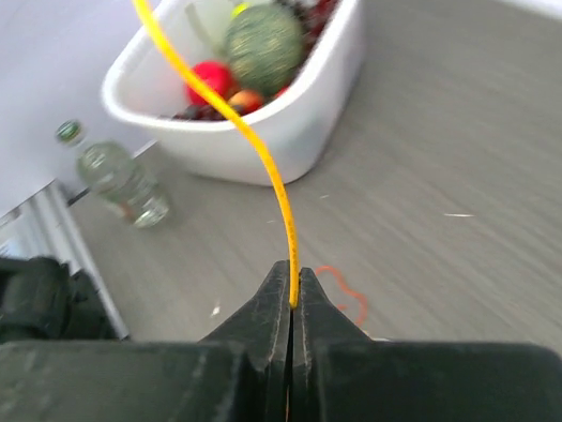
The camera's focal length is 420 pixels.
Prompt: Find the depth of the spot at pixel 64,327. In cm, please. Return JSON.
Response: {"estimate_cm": 43.1}

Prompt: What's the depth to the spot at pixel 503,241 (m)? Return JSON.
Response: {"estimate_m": 0.418}

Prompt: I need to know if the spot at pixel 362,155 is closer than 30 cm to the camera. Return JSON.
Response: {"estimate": false}

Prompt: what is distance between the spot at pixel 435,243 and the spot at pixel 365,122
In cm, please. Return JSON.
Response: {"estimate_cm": 20.4}

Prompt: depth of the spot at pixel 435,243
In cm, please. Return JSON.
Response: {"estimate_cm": 44.0}

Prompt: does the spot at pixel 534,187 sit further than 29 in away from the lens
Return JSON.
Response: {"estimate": false}

